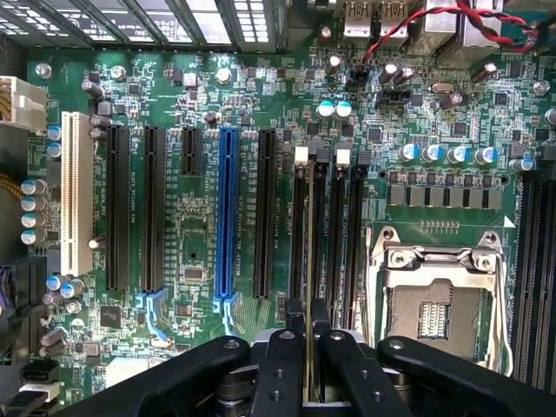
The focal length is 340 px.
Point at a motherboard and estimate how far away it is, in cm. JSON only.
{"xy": [224, 186], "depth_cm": 18.0}
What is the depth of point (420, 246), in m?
0.18
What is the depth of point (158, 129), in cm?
17.8
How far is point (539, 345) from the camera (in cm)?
18.6
